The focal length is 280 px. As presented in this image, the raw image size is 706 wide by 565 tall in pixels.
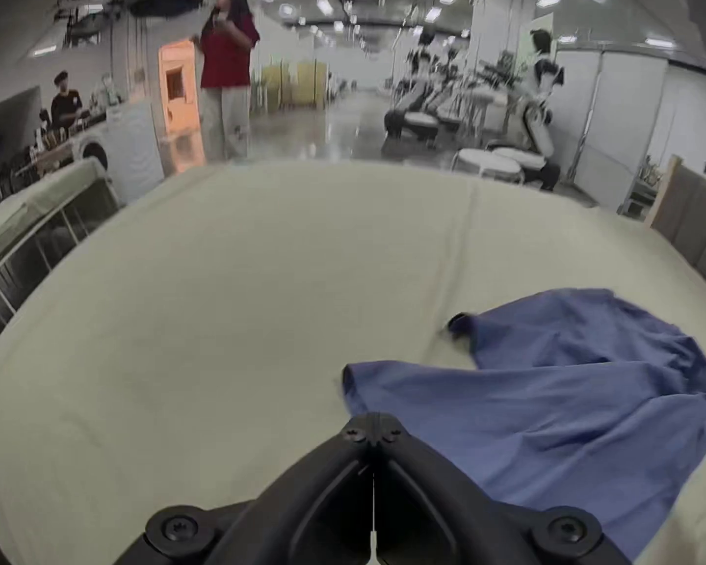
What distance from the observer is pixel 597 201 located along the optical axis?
207.9 cm

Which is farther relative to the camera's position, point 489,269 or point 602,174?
point 602,174

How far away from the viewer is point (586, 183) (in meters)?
2.249

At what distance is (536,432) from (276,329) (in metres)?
0.288

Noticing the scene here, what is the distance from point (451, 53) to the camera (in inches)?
132.06

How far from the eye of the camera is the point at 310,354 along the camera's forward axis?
0.279 m

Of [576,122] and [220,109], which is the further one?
[576,122]

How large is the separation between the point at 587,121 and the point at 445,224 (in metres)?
3.350

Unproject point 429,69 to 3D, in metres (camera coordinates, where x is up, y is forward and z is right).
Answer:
(2.590, 2.653, 0.861)

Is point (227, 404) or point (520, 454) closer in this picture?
point (520, 454)

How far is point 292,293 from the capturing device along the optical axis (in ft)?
1.151

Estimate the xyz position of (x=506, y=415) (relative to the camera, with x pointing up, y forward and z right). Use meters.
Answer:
(-0.122, 0.211, 0.140)

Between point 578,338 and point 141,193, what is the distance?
110.74 inches

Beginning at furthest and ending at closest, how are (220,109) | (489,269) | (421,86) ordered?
(421,86) > (220,109) > (489,269)

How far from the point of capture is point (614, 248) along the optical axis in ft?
1.730

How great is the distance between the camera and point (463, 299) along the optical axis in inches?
13.81

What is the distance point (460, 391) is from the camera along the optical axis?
233 mm

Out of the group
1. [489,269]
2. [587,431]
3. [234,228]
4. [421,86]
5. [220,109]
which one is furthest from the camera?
[421,86]

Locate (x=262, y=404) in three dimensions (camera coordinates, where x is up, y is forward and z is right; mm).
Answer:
(-111, 232, -85)

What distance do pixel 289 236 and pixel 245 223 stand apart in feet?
0.369

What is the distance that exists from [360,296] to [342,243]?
0.129m

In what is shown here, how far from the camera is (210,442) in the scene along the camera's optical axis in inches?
7.79

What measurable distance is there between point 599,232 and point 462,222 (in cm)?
50.2
